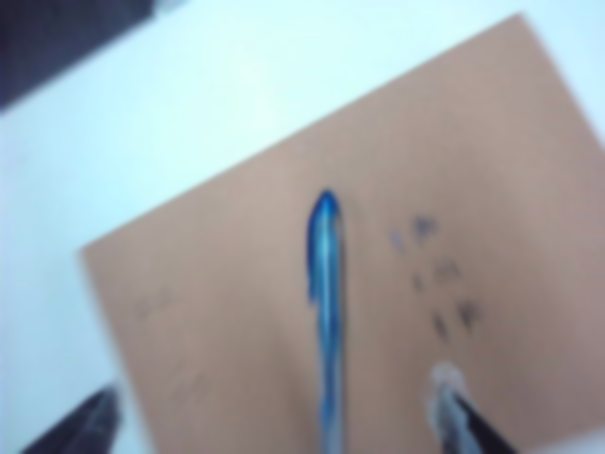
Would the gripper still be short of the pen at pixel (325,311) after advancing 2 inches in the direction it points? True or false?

True

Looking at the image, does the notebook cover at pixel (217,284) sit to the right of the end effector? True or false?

False

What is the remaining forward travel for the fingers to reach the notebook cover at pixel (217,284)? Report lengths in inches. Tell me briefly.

4 inches along the approach axis.

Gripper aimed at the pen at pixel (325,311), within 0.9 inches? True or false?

False

